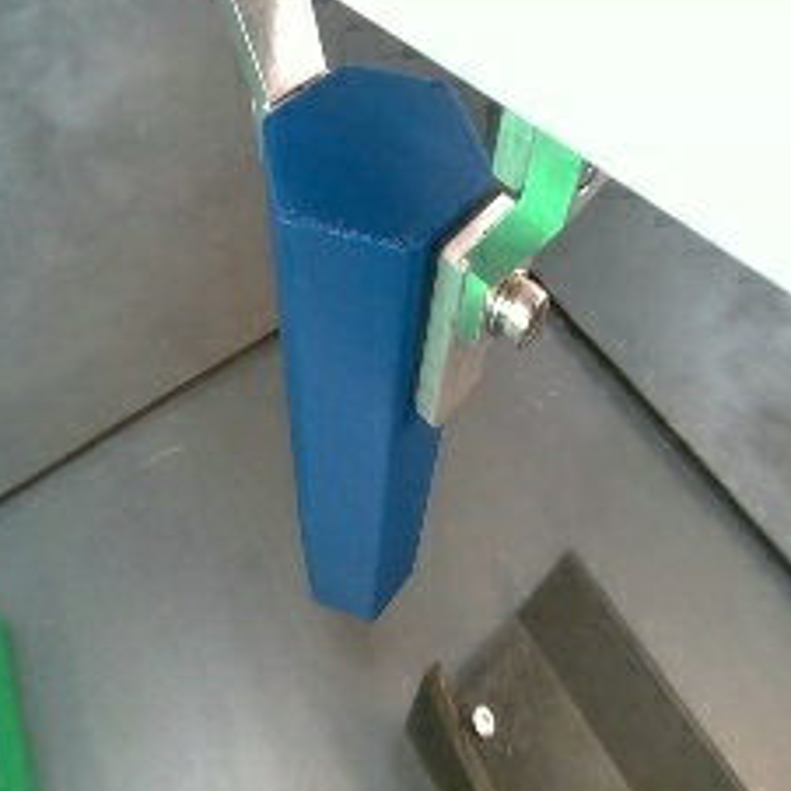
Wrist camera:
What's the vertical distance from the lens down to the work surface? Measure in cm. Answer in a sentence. It's 29.6 cm up.
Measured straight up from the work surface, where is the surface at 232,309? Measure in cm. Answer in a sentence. Its height is 2.2 cm.
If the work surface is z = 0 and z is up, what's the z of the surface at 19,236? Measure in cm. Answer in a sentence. It's 8.1 cm up.
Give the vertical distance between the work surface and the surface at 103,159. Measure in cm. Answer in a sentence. Its height is 9.3 cm.
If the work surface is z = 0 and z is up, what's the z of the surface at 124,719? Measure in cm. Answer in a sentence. Its height is 0.0 cm.
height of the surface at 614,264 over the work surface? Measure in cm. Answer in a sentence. It's 3.6 cm up.
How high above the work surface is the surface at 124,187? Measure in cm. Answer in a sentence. It's 8.1 cm up.
